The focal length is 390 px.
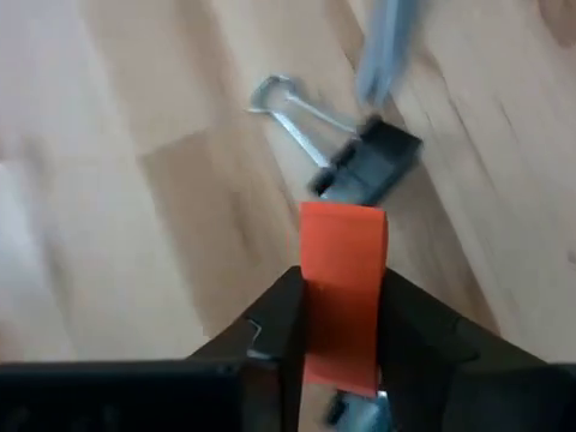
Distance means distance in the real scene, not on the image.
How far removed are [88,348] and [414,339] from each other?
0.367 ft

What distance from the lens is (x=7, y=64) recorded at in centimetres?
14.4

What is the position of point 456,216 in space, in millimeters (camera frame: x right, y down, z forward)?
(56, 0, 125)

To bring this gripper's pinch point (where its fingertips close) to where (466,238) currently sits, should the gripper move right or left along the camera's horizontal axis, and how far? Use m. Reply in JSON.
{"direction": "right", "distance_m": 0.042}

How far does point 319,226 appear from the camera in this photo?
0.09 metres

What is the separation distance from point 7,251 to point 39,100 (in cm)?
5.4

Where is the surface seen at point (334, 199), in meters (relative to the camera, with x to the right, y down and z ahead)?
(0.015, -0.005, 0.122)

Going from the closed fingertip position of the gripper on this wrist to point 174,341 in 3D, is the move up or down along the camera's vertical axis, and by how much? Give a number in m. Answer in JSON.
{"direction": "down", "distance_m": 0.022}

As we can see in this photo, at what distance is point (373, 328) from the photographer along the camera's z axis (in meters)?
0.09

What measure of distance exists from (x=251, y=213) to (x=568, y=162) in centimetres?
10.7

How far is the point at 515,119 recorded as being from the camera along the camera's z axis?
0.412 ft

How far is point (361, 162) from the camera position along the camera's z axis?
12.0 centimetres

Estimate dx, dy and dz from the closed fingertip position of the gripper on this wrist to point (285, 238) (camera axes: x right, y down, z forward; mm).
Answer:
(-18, -13, 22)

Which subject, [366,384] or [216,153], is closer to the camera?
[366,384]

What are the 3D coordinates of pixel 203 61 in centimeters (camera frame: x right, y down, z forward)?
(-2.9, -5.4, 13.7)

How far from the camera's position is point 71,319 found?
0.442ft

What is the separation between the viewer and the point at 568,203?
0.12 metres

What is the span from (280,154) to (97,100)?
2.65 inches

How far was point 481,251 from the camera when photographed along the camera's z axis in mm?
123

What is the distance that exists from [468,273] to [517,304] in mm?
19

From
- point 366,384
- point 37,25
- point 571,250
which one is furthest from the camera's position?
point 37,25

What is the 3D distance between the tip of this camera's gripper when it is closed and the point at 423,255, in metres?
0.03

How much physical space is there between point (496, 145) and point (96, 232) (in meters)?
0.14

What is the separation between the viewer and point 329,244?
0.09m

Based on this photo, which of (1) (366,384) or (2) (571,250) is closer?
(1) (366,384)

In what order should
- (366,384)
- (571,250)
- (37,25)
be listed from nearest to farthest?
(366,384) < (571,250) < (37,25)

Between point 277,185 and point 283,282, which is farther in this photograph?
point 277,185
